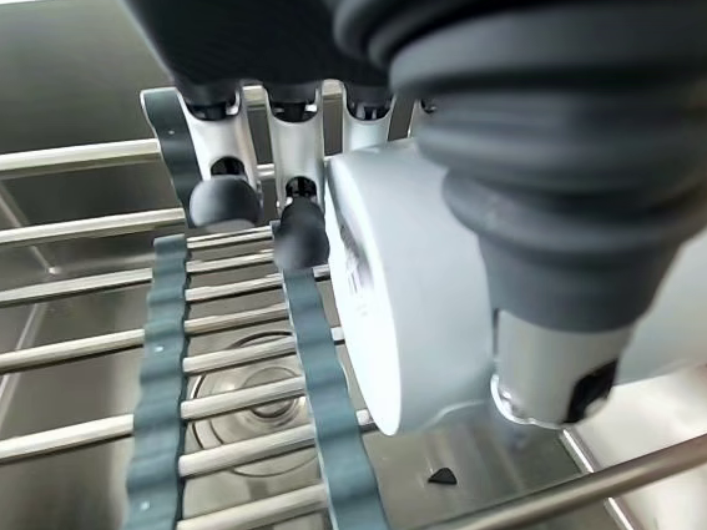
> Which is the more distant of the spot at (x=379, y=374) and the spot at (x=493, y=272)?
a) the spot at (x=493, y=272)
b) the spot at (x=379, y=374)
b
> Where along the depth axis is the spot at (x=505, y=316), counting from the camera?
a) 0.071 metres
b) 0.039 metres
a
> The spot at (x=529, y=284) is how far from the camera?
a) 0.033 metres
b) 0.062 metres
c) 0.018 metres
b
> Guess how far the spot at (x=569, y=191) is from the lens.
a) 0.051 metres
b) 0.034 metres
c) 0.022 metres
a
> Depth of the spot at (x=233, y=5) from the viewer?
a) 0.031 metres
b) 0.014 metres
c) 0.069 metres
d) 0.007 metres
c
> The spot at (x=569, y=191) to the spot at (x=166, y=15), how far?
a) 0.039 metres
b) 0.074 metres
b
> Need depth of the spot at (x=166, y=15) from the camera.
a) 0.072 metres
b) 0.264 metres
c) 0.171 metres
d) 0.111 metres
a
